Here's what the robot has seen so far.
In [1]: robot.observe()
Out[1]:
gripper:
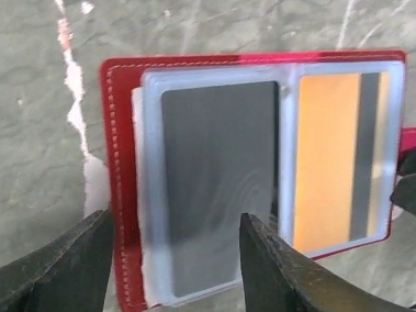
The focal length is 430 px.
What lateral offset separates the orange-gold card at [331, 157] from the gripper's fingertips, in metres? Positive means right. 0.063
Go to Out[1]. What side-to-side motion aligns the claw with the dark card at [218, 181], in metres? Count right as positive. 0.008
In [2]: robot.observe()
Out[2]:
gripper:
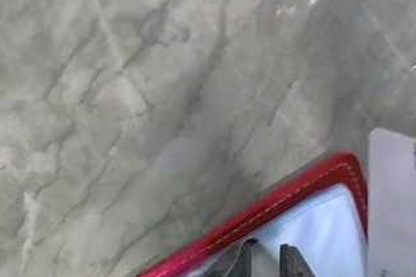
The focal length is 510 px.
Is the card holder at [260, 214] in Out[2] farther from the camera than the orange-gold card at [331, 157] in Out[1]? no
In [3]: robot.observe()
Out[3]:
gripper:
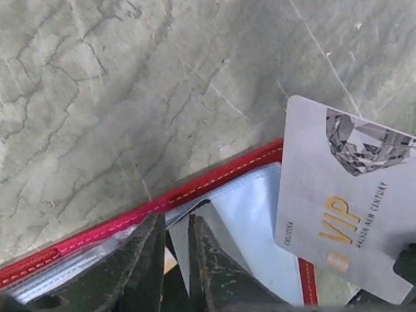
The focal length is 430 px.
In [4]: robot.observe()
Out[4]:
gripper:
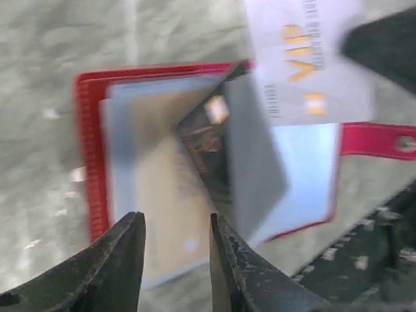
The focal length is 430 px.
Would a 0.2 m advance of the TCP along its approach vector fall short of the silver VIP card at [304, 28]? no
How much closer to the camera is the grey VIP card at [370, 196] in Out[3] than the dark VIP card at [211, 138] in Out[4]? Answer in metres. 0.082
